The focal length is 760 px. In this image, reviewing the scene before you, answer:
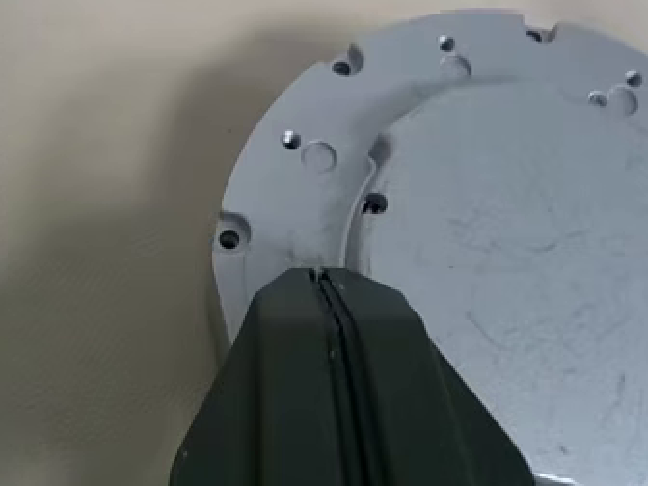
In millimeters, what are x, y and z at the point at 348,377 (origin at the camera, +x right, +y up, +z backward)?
(2, -12, -70)

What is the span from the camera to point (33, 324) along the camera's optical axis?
0.108 metres

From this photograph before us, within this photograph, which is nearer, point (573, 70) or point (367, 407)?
point (367, 407)

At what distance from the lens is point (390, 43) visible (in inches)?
4.81

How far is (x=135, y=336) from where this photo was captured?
116mm

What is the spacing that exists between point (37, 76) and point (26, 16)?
1.2 centimetres

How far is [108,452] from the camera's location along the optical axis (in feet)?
0.352

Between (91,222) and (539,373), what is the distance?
0.070 metres

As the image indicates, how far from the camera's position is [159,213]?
0.413 ft

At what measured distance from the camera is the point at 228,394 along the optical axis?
2.75 inches

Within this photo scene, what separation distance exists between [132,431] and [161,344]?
0.047 feet

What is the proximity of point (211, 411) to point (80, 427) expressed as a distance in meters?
0.046

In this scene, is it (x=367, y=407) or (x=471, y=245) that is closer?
(x=367, y=407)

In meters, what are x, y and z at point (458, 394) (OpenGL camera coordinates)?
(0.012, -0.014, -0.069)

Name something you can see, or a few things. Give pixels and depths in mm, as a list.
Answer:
- lid (546,286): 107 mm

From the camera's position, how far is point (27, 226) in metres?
0.112

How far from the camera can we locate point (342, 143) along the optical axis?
11.4 centimetres

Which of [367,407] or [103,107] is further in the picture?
[103,107]
